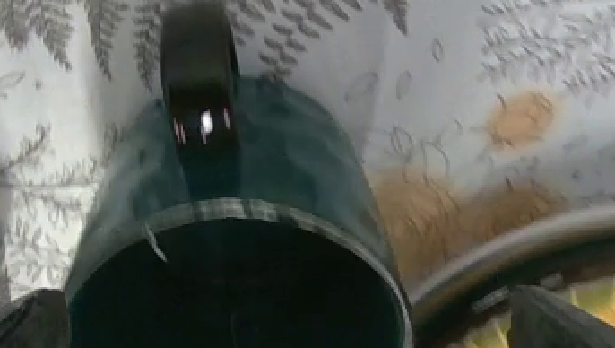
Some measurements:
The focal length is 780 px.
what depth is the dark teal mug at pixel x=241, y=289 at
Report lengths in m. Approx. 0.269 m.
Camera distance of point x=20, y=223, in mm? Approx. 265 mm.
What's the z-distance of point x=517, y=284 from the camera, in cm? Approx. 23.8 cm.
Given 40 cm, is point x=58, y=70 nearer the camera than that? Yes.
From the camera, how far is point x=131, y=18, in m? Approx. 0.233 m.
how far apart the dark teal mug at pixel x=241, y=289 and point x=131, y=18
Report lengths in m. Approx. 0.099 m.
